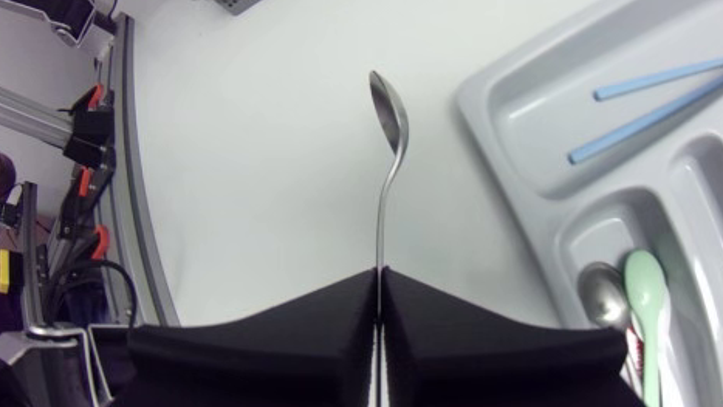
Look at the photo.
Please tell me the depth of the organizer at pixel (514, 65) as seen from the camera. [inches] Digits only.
6.5
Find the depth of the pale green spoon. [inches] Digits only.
5.3
